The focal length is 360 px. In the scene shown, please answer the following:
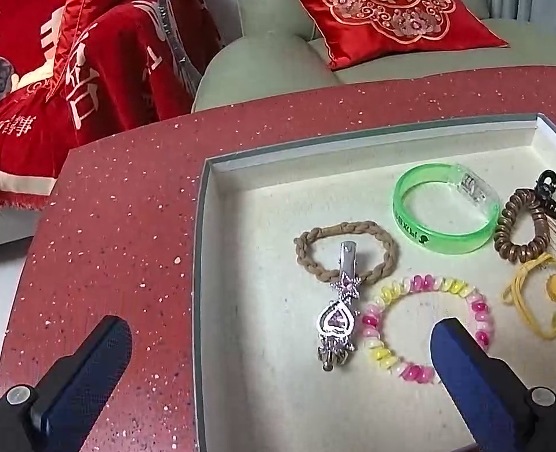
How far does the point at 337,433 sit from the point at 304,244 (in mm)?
114

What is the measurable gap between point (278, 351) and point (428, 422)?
0.287 ft

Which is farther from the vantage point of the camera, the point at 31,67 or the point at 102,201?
the point at 31,67

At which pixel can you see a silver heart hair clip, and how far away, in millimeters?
[336,319], 177 millimeters

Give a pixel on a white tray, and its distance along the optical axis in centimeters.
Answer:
(200, 311), 17.3 centimeters

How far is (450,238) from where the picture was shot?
0.195 m

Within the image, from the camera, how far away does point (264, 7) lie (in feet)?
2.730

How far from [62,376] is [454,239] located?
20.2cm

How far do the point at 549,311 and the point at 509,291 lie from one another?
1.22 inches

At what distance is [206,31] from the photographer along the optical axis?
3.765 feet

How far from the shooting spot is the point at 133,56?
0.575m

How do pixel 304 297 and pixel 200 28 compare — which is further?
pixel 200 28

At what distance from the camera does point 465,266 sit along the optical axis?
0.197m

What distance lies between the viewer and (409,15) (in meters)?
0.615

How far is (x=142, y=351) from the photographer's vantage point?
0.641ft

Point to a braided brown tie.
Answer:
[304, 248]

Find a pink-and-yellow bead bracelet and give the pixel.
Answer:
(371, 330)

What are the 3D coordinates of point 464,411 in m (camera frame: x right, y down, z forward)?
(0.051, 0.051, 0.080)

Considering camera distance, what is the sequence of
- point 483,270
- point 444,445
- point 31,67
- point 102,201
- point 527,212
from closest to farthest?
point 444,445, point 483,270, point 527,212, point 102,201, point 31,67

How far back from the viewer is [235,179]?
0.857 feet

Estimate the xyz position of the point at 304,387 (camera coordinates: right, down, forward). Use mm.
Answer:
(13, 82, 168)
